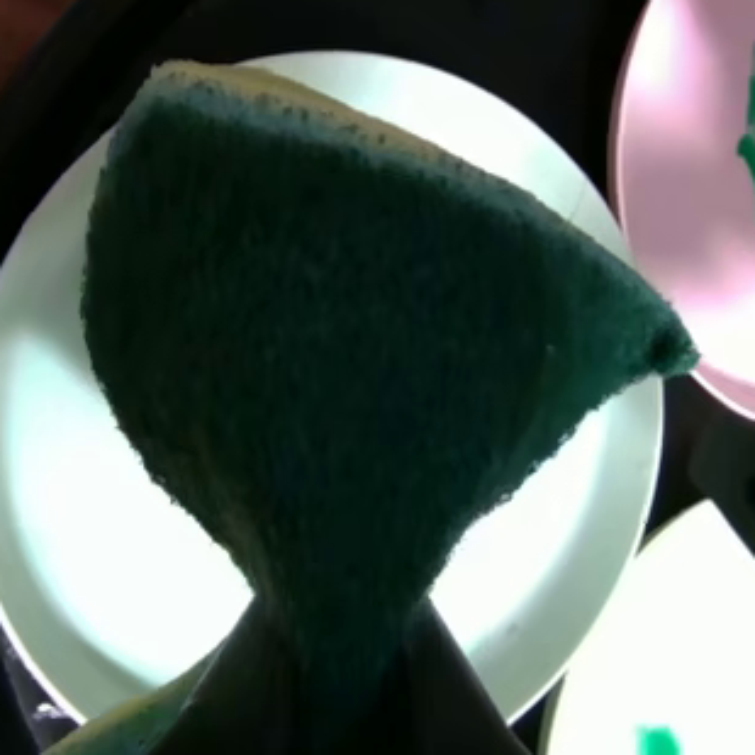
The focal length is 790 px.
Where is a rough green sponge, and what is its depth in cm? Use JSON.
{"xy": [334, 339], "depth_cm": 7.6}
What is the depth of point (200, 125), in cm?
7.7
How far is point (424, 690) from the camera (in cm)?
6.6
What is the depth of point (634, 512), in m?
0.232
